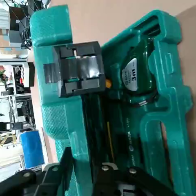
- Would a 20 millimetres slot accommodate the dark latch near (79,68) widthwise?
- No.
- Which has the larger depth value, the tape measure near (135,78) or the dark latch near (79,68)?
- The tape measure.
